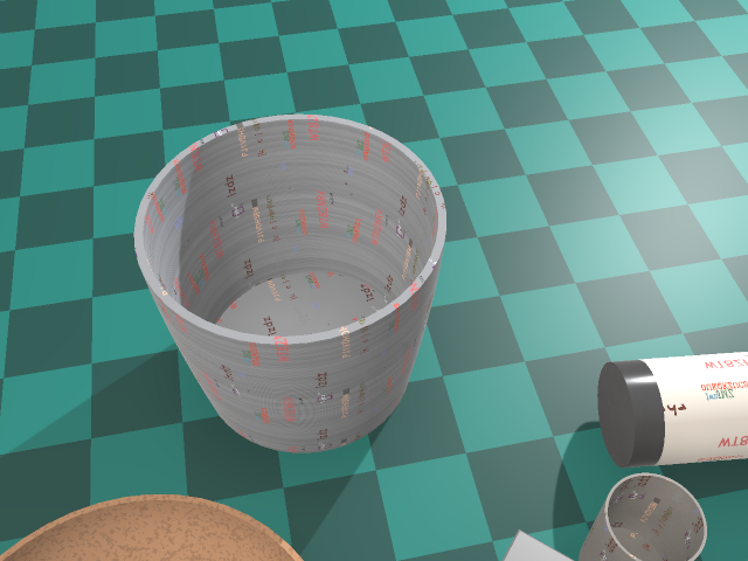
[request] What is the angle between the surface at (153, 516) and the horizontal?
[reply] 72 degrees
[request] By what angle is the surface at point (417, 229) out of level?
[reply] 85 degrees
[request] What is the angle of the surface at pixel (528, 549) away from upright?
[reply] 90 degrees
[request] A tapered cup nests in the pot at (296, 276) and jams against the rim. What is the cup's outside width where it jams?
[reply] 13.6 cm
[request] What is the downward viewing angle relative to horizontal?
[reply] 51 degrees
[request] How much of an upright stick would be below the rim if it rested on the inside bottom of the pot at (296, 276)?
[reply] 11.3 cm
